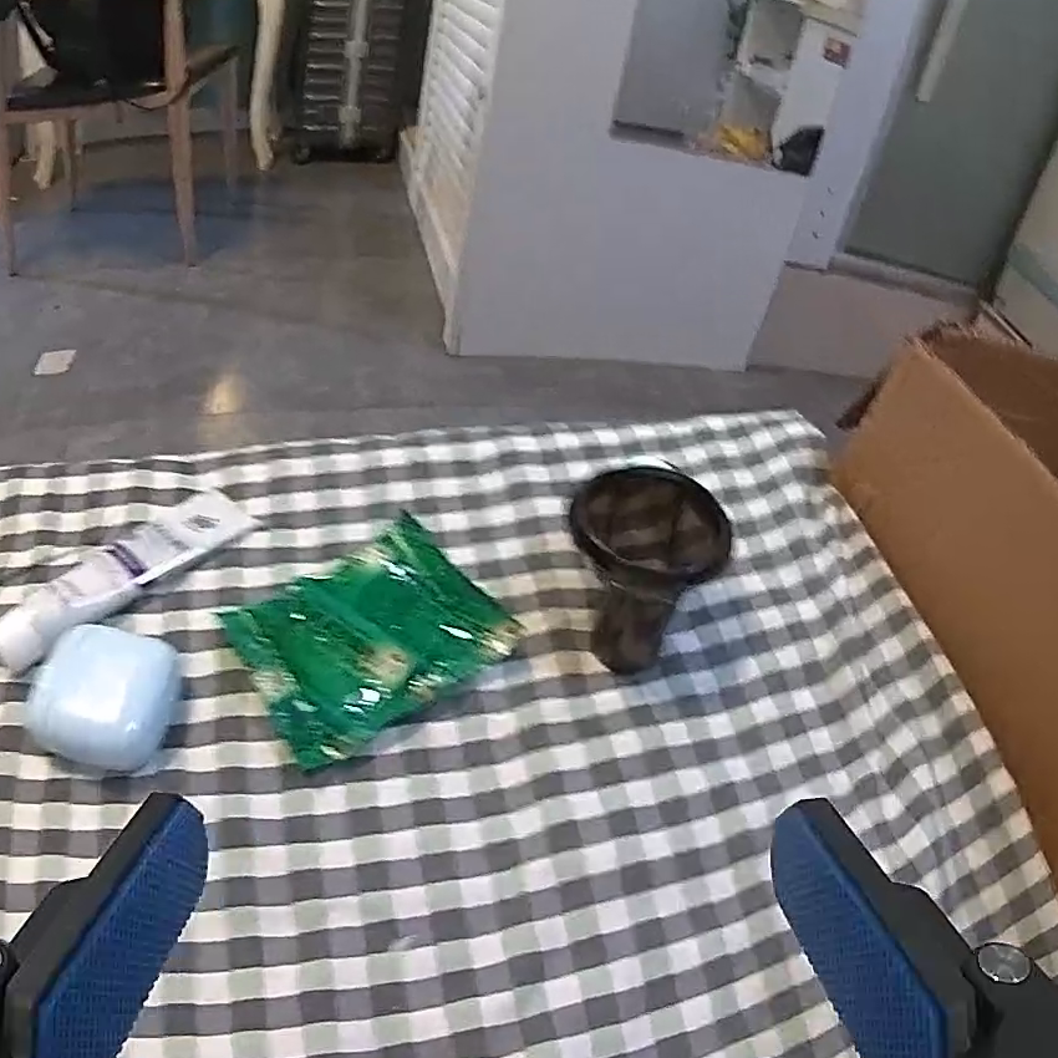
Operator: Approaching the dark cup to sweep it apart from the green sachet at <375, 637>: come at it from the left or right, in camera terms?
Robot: left
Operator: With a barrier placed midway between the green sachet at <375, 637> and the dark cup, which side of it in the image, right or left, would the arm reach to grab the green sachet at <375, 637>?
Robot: left
